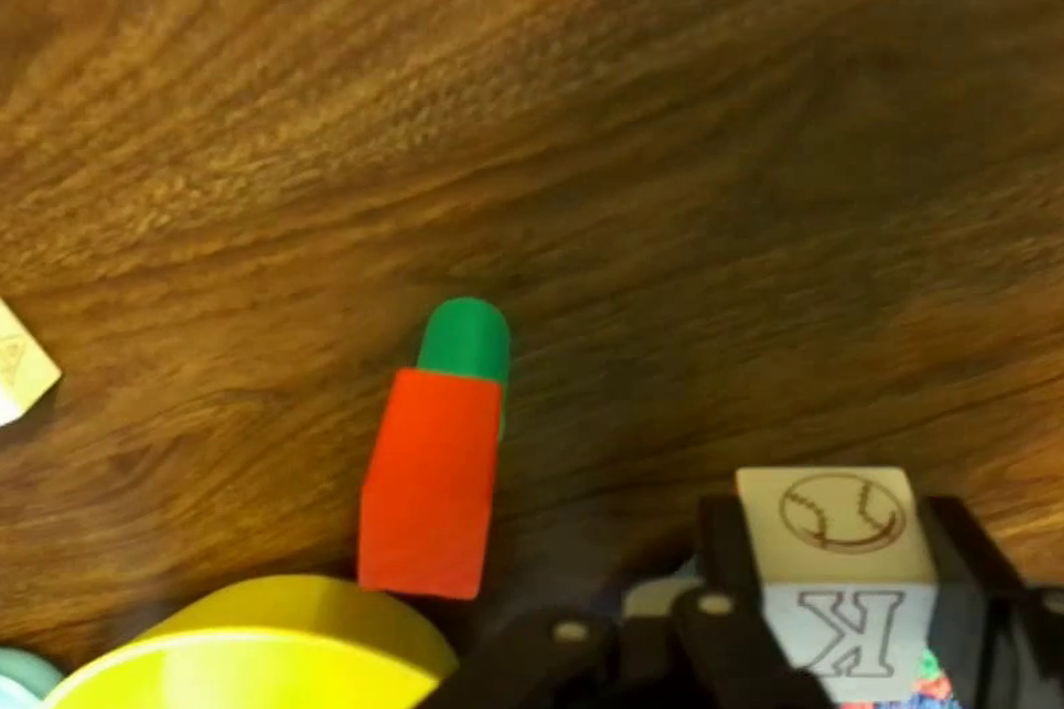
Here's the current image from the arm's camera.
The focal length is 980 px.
[INFO] width (the orange block near (x=434, y=486)): 3.0 cm
[INFO] 3D distance between the orange block near (x=434, y=486) and the pale block near (x=842, y=575): 11.2 cm
[INFO] depth of the orange block near (x=434, y=486): 23.0 cm
